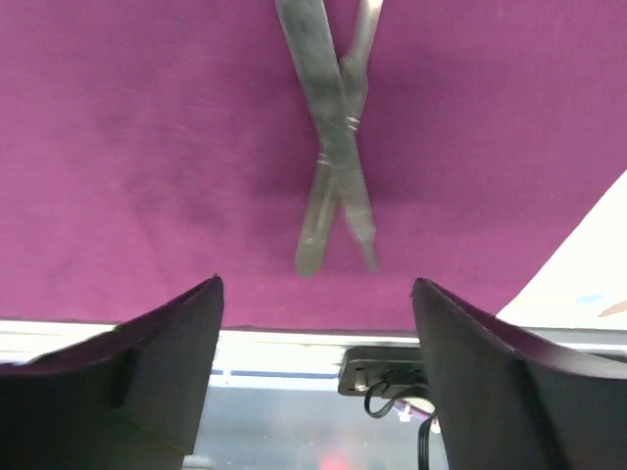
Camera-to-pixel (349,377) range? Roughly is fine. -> 274 mm
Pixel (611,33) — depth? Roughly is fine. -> 101 mm
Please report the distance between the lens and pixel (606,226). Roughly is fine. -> 162 mm
